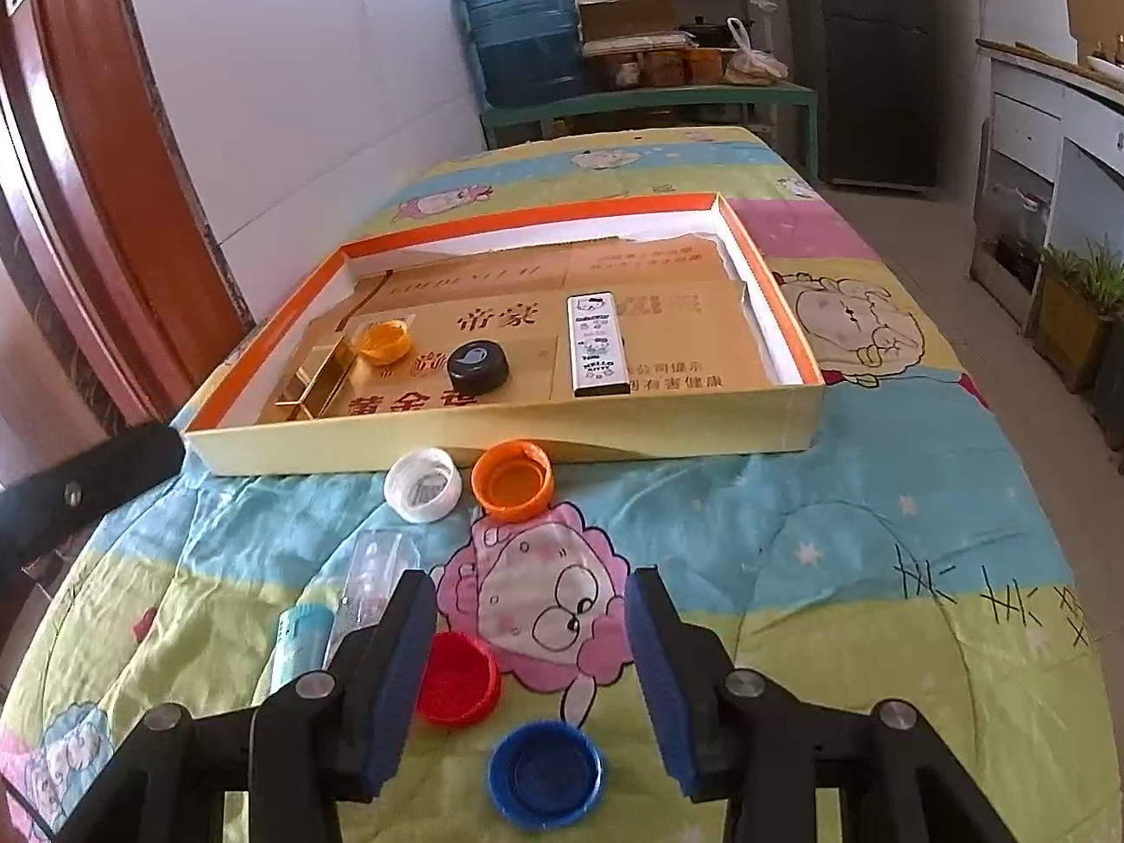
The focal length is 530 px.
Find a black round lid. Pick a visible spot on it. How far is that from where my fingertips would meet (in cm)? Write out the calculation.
Where the fingertips would meet: pixel (538, 591), depth ≈ 12.9 cm
Black round lid: pixel (479, 370), depth ≈ 25.5 cm
Forward = object depth - fingertip depth = 25.5 - 12.9 = 12.6 cm
Right of the fingertips ≈ -2.8 cm
Down from the fingertips ≈ -7.3 cm
Straight-line distance = √(forward² + right² + down²) = √(12.6² + (-2.8)² + (-7.3)²) = 14.8 cm
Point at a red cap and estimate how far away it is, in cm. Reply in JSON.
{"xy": [460, 689], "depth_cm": 15.1}
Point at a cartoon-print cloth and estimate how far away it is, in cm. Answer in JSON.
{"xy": [892, 557], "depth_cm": 15.4}
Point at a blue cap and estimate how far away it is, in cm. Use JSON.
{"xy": [546, 768], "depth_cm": 12.9}
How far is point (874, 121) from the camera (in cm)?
154.3
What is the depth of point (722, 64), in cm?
99.1
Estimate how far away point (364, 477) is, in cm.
23.5
